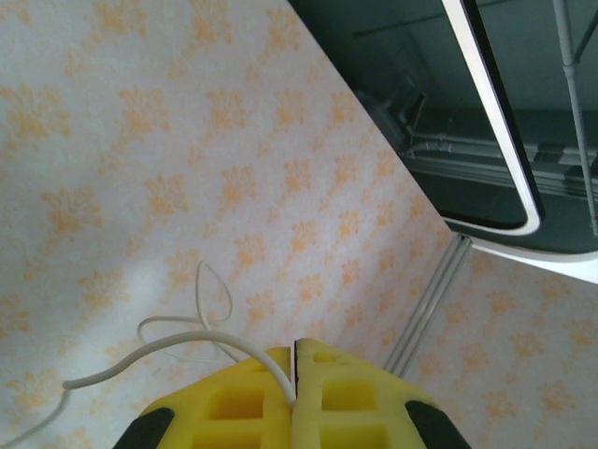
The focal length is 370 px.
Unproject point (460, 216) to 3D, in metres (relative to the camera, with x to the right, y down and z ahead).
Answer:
(1.508, -0.080, 3.332)

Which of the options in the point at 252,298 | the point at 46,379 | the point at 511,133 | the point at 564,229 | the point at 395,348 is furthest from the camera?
the point at 564,229

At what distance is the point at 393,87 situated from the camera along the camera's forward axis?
3080mm

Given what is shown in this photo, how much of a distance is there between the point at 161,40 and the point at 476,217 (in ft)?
11.02

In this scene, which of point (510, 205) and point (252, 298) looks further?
point (510, 205)

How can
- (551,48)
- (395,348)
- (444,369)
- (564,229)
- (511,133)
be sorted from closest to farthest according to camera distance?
(444,369), (395,348), (511,133), (551,48), (564,229)

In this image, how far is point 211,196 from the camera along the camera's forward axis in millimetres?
453

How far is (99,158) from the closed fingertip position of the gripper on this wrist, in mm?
352

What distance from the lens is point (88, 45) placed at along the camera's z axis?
336 millimetres

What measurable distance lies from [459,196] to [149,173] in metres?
3.46

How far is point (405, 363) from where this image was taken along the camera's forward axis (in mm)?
792

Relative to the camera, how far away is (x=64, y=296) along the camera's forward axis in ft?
1.25

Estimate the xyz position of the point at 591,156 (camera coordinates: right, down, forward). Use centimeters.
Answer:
(174.9, -40.3, 214.0)

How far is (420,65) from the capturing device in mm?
2961

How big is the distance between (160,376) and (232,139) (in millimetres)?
316

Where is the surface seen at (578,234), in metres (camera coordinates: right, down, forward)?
(2.133, 0.067, 2.730)

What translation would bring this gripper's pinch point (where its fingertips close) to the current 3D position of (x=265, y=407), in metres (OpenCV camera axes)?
(-0.006, -0.002, -0.029)

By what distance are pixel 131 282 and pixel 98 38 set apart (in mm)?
251

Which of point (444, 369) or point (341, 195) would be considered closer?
point (341, 195)

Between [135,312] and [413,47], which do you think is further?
[413,47]

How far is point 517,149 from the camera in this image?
2144mm

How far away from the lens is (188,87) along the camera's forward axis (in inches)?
15.81

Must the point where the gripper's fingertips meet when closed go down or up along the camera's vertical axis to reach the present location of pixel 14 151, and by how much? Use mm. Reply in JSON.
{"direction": "up", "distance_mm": 101}

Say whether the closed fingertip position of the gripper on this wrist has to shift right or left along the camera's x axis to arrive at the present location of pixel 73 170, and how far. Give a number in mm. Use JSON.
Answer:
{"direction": "left", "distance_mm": 217}

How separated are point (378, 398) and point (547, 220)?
344.2 centimetres

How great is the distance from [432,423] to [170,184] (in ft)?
1.32

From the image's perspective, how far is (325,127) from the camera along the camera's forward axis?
1.751ft
